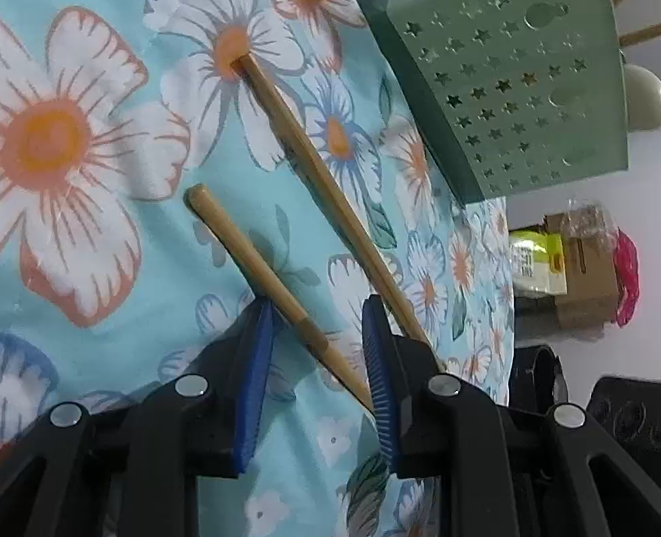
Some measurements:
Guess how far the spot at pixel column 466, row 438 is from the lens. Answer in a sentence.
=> Looking through the camera, the spot at pixel column 466, row 438 is about 0.067 m away.
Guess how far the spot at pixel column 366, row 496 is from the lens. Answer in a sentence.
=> Looking through the camera, the spot at pixel column 366, row 496 is about 0.147 m away.
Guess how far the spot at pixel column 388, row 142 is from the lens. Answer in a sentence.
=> Looking through the camera, the spot at pixel column 388, row 142 is about 0.190 m away.
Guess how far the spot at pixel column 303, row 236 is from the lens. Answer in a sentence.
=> Looking through the camera, the spot at pixel column 303, row 236 is about 0.131 m away.
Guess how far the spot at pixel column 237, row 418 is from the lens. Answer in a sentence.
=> Looking through the camera, the spot at pixel column 237, row 418 is about 0.076 m away.
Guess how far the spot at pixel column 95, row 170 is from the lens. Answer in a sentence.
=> Looking through the camera, the spot at pixel column 95, row 170 is about 0.074 m away.
